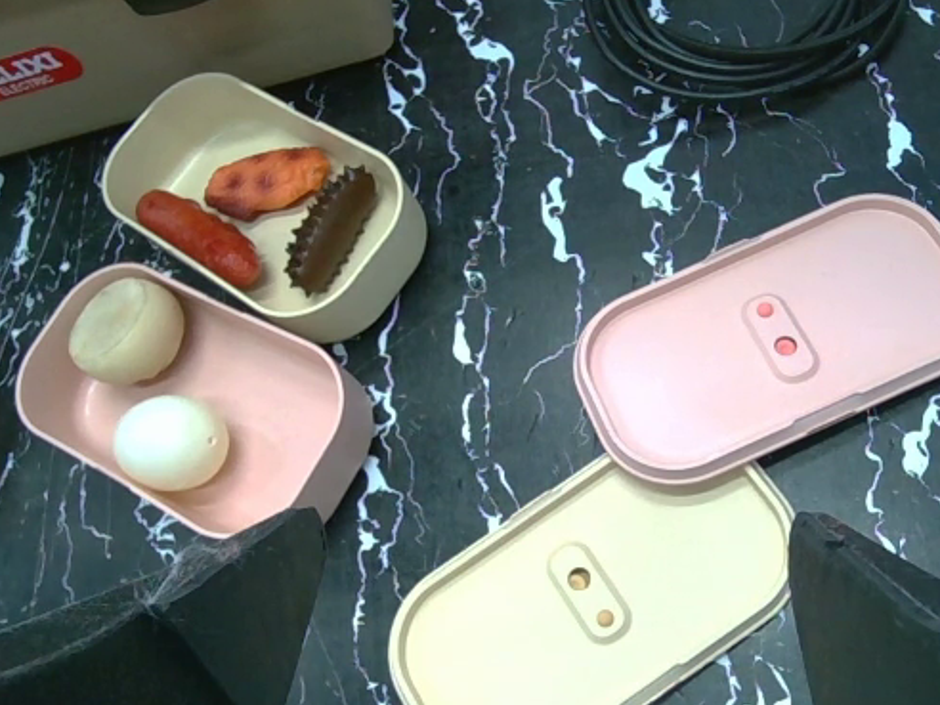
To grasp the white egg at (170,442), what opening width is needed (inches)? Reply in plain English.
It's about 2.0 inches across.
How much distance lies between the white egg at (170,442) and the pink tray at (289,402), point to point (inches)? Reply in plain English.
They're about 2.4 inches apart.
